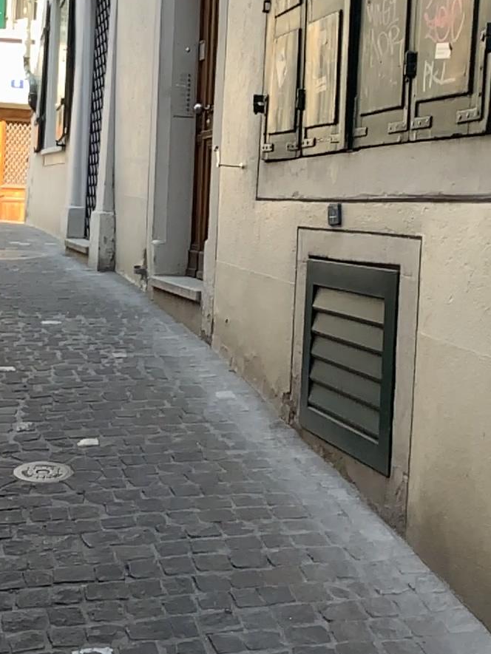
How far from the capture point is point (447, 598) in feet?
10.2

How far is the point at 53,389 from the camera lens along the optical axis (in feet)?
15.8

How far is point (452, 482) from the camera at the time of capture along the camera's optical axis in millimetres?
3174

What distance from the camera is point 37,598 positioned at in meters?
3.03

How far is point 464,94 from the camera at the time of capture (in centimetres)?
310

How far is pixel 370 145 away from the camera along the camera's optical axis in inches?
150

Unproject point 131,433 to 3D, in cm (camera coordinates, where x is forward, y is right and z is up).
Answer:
(432, -41, -38)

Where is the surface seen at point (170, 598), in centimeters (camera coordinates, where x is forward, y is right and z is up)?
(306, -19, -68)

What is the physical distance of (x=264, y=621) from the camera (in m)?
2.97

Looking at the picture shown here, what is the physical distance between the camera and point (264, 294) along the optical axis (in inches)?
193

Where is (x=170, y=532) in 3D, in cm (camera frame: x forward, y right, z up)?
(347, -22, -59)

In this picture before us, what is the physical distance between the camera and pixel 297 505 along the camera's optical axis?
3717 mm
